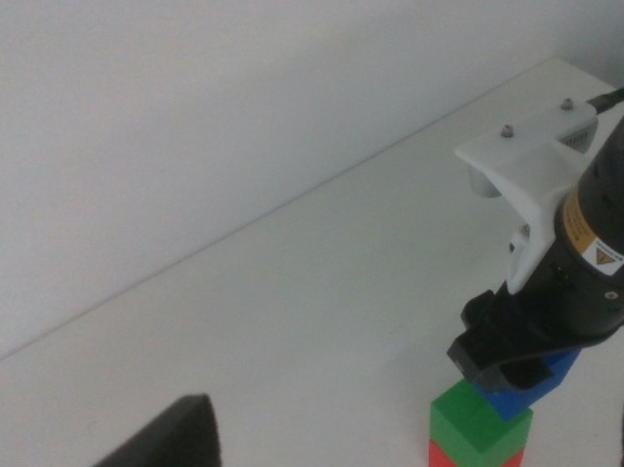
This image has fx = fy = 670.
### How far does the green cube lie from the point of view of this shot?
16.8 inches.

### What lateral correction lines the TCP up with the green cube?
1.8 inches right.

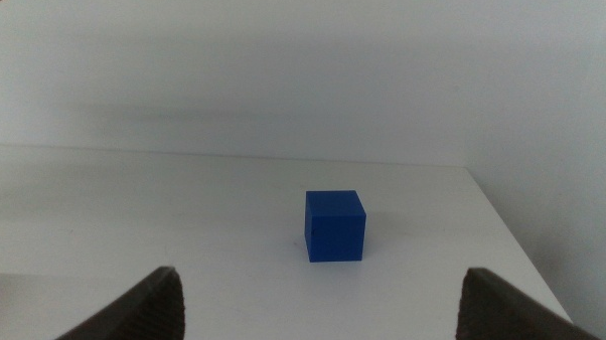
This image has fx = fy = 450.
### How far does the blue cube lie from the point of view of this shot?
16.3 inches.

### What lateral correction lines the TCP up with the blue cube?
1.0 inches right.

